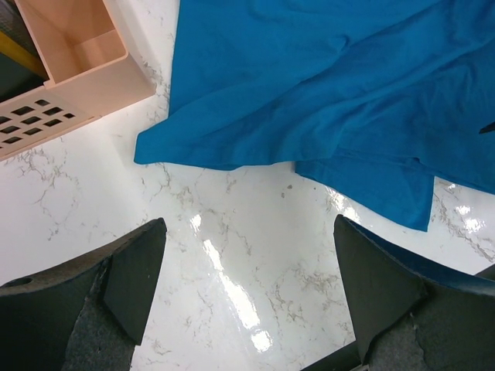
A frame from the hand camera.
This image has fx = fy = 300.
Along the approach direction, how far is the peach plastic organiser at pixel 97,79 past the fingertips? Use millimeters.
147 mm
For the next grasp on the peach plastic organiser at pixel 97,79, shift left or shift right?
left
